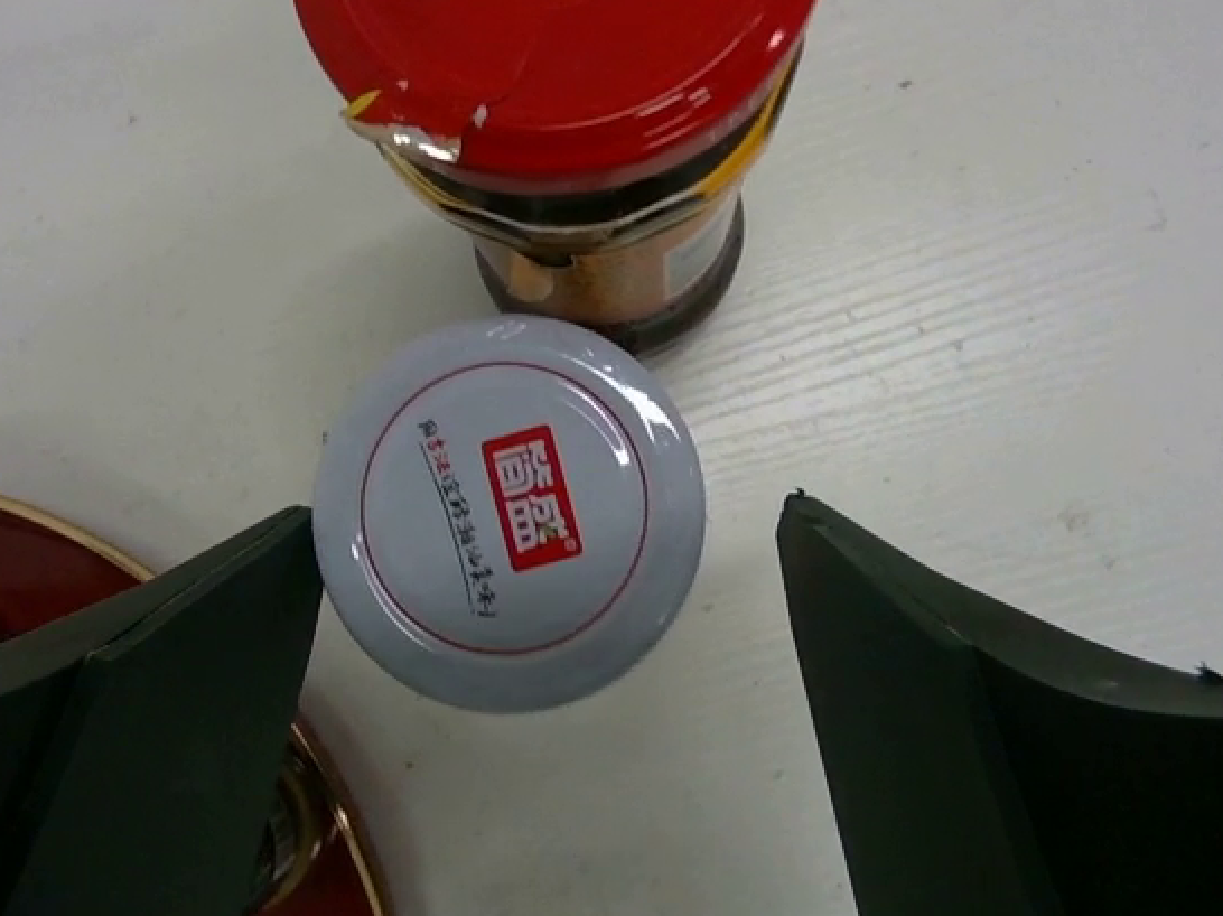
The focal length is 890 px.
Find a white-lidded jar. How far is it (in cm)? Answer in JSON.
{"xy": [507, 516], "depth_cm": 13.4}
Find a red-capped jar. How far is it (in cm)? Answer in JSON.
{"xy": [556, 21], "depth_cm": 10.0}
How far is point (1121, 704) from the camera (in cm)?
6.2
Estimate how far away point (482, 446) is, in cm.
13.6
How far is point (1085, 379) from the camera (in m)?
0.222
